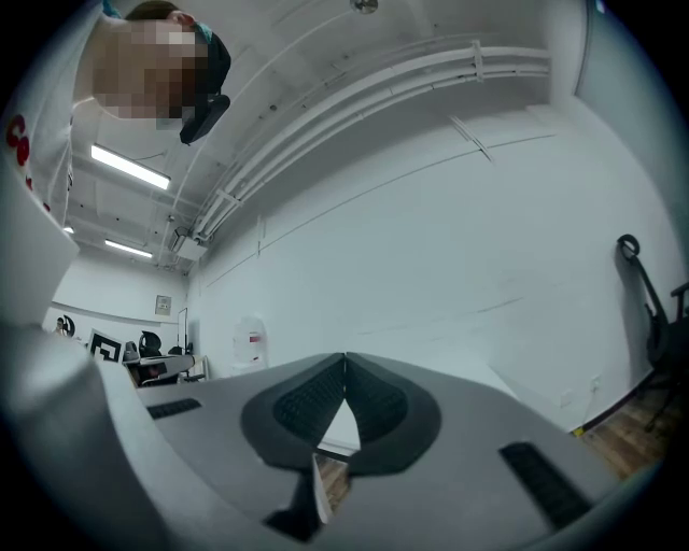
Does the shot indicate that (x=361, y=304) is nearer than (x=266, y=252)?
Yes

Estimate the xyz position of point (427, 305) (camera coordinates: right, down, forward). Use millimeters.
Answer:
(448, 172, 834)

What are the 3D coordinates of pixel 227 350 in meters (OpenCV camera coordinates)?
(-1.502, 0.967, 1.678)

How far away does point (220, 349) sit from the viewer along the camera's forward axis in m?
1.78

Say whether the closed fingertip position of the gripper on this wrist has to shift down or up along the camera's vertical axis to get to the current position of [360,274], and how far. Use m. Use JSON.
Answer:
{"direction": "up", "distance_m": 0.046}

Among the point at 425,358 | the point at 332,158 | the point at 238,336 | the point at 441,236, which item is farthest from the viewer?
the point at 332,158

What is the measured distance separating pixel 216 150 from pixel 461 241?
9.483 ft

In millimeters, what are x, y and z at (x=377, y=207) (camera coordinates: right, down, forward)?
(222, -484, 1119)

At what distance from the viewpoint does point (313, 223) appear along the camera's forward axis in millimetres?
1382

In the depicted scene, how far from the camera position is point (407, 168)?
3.505ft

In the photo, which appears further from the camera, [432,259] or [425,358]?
[432,259]

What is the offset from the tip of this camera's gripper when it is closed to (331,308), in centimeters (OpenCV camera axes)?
(-10.1, 18.7, 100.9)

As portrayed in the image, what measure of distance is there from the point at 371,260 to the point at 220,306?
224.2cm

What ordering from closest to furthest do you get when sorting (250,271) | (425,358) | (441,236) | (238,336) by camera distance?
(425,358) < (441,236) < (238,336) < (250,271)

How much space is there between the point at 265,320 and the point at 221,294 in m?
1.21

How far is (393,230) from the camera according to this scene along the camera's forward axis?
1023 mm

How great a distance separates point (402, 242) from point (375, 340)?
2.048 feet

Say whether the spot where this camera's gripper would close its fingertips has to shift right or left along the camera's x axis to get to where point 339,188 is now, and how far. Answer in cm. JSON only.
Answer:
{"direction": "left", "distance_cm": 5.5}

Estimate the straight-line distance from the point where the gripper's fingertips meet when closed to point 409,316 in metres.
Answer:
0.86

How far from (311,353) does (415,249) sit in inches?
39.78

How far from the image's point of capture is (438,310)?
802 millimetres

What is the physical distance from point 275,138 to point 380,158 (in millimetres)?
928

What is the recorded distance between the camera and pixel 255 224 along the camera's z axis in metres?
1.91

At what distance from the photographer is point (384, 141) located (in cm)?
125.7

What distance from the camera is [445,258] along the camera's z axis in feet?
2.75

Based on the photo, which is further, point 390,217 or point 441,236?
point 390,217

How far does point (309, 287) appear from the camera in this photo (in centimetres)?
124.5
